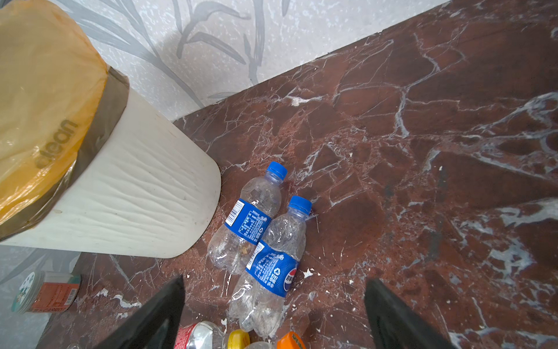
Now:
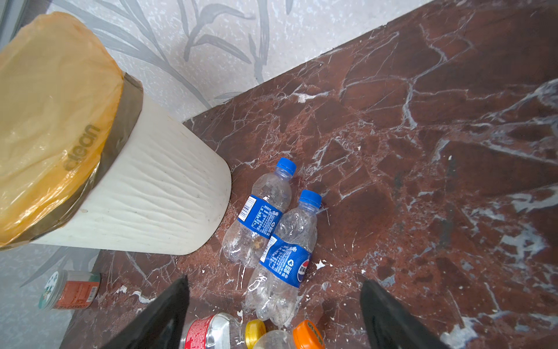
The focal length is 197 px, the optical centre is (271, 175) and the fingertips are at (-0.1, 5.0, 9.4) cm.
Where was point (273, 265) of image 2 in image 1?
[259, 273]
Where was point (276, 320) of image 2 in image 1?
[261, 330]
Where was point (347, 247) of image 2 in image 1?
[335, 255]
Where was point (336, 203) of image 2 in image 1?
[326, 210]
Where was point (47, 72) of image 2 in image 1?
[19, 62]
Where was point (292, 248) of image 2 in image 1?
[279, 256]
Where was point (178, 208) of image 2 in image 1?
[162, 211]
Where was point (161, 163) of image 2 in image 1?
[145, 163]
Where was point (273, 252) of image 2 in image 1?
[259, 259]
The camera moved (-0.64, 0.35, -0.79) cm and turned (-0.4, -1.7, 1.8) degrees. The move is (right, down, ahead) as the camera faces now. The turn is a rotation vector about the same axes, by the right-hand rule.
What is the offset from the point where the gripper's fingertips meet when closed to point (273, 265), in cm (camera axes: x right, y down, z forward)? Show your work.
In image 1: (259, 273)
Lens distortion: small
Without the rotation = (259, 273) rotated by (0.4, 1.7, -1.8) degrees = (268, 271)
Shift in y = 271 - 265 = 6 px, too small to triangulate
Estimated depth: about 23.7 cm
Right of the camera: about 0.2 cm
Down from the camera: about 10.1 cm
From the fingertips = (right, down, depth) - fingertips = (0.2, 10.1, 23.7) - (-0.1, 5.0, 9.4) = (0.3, 5.1, 14.3) cm
If I closed now, would that point be between the fingertips? no
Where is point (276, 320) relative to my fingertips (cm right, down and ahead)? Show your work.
In image 1: (261, 330)
Lens distortion: small
Without the rotation = (261, 330) rotated by (0.4, 1.7, -1.8) degrees = (272, 328)
Shift in y = 328 - 320 = 8 px, too small to triangulate
Estimated depth: about 23.2 cm
Right of the camera: about 0.6 cm
Down from the camera: about 15.9 cm
From the fingertips = (right, down, depth) - fingertips = (0.6, 15.9, 23.2) - (-0.1, 5.0, 9.4) = (0.7, 10.9, 13.8) cm
If I closed now, would that point be between the fingertips? no
